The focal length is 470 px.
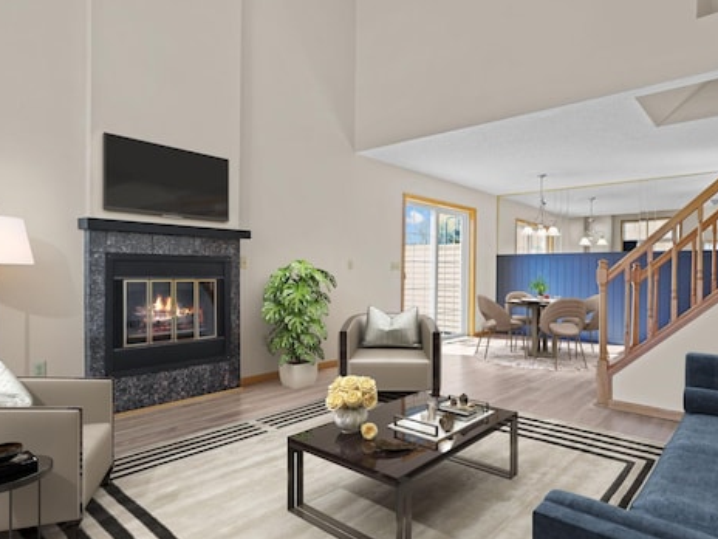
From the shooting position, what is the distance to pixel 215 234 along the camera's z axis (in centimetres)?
472

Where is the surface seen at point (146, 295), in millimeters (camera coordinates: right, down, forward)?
(-1883, 230, 4391)

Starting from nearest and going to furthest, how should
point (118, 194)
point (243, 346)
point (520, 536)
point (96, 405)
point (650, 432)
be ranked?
point (520, 536)
point (96, 405)
point (650, 432)
point (118, 194)
point (243, 346)

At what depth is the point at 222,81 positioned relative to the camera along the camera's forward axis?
481cm

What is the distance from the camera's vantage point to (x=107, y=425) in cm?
268

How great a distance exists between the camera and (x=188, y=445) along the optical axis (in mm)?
3332

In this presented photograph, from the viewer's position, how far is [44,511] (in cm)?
213

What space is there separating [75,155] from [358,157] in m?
3.30

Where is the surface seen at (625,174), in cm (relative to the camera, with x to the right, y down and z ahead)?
(417, -149, 700)

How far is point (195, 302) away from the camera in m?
4.74

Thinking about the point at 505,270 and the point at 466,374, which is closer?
the point at 466,374

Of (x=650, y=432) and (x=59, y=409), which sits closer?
(x=59, y=409)

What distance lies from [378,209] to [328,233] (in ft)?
3.38

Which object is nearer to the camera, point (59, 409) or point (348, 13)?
point (59, 409)

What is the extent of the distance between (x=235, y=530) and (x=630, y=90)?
4.43 meters

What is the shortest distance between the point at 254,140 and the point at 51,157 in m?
1.89

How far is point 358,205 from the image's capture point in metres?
6.35

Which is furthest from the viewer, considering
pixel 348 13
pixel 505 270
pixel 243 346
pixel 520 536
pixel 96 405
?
pixel 505 270

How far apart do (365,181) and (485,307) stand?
8.02ft

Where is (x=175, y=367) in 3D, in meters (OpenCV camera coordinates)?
(-1.66, 0.90, 4.47)

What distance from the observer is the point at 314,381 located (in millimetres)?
5129

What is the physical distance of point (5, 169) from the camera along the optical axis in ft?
12.3

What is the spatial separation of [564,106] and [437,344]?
8.47 feet
